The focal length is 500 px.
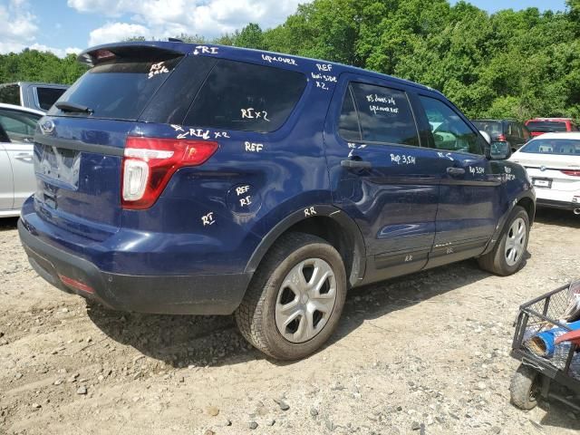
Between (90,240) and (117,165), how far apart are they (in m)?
0.43

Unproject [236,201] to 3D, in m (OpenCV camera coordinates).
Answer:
(-0.29, -0.09, 2.70)

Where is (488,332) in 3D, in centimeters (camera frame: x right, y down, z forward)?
(154, 89, 390)

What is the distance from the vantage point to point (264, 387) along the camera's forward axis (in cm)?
298

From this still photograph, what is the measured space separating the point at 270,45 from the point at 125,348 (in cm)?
8109

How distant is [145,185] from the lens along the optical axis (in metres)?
2.48

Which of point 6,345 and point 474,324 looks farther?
point 474,324

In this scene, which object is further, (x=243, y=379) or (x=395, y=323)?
(x=395, y=323)

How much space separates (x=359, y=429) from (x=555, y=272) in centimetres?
396

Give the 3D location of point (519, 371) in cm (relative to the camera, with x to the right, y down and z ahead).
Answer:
(134, 90, 293)

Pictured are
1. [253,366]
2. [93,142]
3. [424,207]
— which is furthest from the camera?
[424,207]

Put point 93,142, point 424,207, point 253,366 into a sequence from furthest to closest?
point 424,207
point 253,366
point 93,142

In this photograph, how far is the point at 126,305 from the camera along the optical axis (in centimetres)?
261

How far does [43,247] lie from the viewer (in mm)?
2881

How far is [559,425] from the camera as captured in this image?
283 cm

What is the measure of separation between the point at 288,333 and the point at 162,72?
171 cm

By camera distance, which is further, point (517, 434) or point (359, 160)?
point (359, 160)

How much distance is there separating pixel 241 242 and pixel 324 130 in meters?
0.96

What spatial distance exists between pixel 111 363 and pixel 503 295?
11.6 feet

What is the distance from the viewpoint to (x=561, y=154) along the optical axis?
27.1 ft

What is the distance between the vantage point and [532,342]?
9.17 ft

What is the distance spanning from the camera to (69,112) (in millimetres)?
3027

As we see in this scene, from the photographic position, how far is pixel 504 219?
504 centimetres
